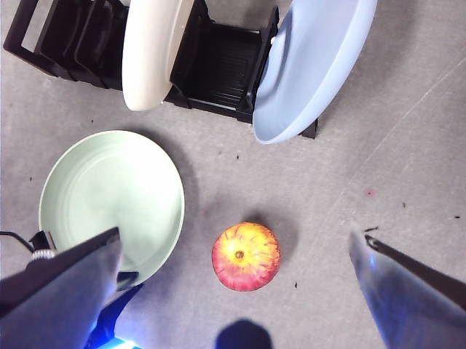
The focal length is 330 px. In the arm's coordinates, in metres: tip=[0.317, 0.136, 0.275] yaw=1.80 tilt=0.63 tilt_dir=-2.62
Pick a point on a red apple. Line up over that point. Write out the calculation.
Red apple: at (247, 256)
Spot straight below the gripper: (278, 244)
Error right in the picture ≈ -0.031 m
Error up in the picture ≈ -0.012 m
Picture right, in the arm's axes = (cos(yaw), sin(yaw)) = (cos(1.80), sin(1.80)) = (-0.227, 0.974)
Picture up, in the arm's axes = (-sin(yaw), cos(yaw)) = (-0.974, -0.227)
Move = error right × picture right + error up × picture up = -0.031 × (-0.227, 0.974) + (-0.012) × (-0.974, -0.227) = (0.019, -0.027) m
New position = tip + move = (0.317, 0.136) + (0.019, -0.027) = (0.336, 0.109) m
Distance to move = √(0.019² + (-0.027)²) = 0.033 m
Lined up before the move (within 0.02 m)? 0.033 ≥ 0.02, so no
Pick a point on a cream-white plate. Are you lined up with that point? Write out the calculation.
Cream-white plate: at (153, 51)
Spot straight below the gripper: (278, 244)
Error right in the picture ≈ -0.094 m
Error up in the picture ≈ 0.156 m
Picture right, in the arm's axes = (cos(yaw), sin(yaw)) = (cos(1.80), sin(1.80)) = (-0.227, 0.974)
Picture up, in the arm's axes = (-sin(yaw), cos(yaw)) = (-0.974, -0.227)
Move = error right × picture right + error up × picture up = -0.094 × (-0.227, 0.974) + 0.156 × (-0.974, -0.227) = (-0.131, -0.127) m
New position = tip + move = (0.317, 0.136) + (-0.131, -0.127) = (0.186, 0.009) m
Distance to move = √((-0.131)² + (-0.127)²) = 0.182 m
Lined up (within 0.02 m)? 0.182 ≥ 0.02, so no
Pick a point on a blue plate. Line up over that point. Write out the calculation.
Blue plate: at (313, 65)
Spot straight below the gripper: (278, 244)
Error right in the picture ≈ 0.039 m
Error up in the picture ≈ 0.171 m
Picture right, in the arm's axes = (cos(yaw), sin(yaw)) = (cos(1.80), sin(1.80)) = (-0.227, 0.974)
Picture up, in the arm's axes = (-sin(yaw), cos(yaw)) = (-0.974, -0.227)
Move = error right × picture right + error up × picture up = 0.039 × (-0.227, 0.974) + 0.171 × (-0.974, -0.227) = (-0.175, -0.001) m
New position = tip + move = (0.317, 0.136) + (-0.175, -0.001) = (0.142, 0.135) m
Distance to move = √((-0.175)² + (-0.001)²) = 0.175 m
Lined up before the move (within 0.02 m)? 0.175 ≥ 0.02, so no
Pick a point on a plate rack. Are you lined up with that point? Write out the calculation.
Plate rack: at (219, 69)
Spot straight below the gripper: (278, 244)
Error right in the picture ≈ -0.075 m
Error up in the picture ≈ 0.220 m
Picture right, in the arm's axes = (cos(yaw), sin(yaw)) = (cos(1.80), sin(1.80)) = (-0.227, 0.974)
Picture up, in the arm's axes = (-sin(yaw), cos(yaw)) = (-0.974, -0.227)
Move = error right × picture right + error up × picture up = -0.075 × (-0.227, 0.974) + 0.220 × (-0.974, -0.227) = (-0.197, -0.123) m
New position = tip + move = (0.317, 0.136) + (-0.197, -0.123) = (0.120, 0.013) m
Distance to move = √((-0.197)² + (-0.123)²) = 0.232 m
Lined up (within 0.02 m)? 0.232 ≥ 0.02, so no
